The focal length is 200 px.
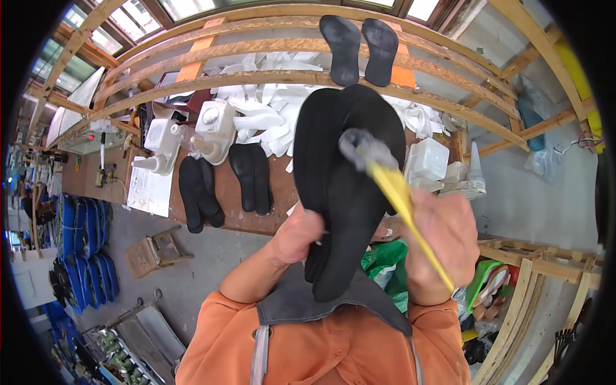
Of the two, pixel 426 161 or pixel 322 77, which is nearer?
pixel 322 77

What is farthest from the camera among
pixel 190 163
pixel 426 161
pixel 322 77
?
pixel 190 163

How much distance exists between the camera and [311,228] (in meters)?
0.16

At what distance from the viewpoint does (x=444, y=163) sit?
522 mm

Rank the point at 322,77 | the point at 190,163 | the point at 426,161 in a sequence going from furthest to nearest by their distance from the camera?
the point at 190,163 → the point at 426,161 → the point at 322,77

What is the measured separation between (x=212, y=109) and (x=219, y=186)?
10.53 inches

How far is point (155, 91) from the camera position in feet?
1.02

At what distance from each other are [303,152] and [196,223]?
0.58 metres

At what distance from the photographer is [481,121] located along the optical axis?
0.31 metres

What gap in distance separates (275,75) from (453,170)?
62.4cm

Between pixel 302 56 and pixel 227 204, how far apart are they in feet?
1.85

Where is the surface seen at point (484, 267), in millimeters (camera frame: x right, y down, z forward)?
(700, 273, 514)

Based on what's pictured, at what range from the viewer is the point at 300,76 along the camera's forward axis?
0.32 m

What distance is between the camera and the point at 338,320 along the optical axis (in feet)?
0.83

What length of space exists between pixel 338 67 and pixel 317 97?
0.802ft

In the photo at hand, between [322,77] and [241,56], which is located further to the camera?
[241,56]

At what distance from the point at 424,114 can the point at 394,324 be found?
0.67 meters

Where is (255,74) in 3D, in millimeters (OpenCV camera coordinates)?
(-98, -231, 308)

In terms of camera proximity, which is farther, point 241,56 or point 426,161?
point 241,56

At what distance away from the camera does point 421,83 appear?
59.0 cm

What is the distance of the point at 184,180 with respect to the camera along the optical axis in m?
0.60

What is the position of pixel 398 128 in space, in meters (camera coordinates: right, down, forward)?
(0.080, -0.062, 0.155)

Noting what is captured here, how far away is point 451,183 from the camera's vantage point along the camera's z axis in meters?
0.55
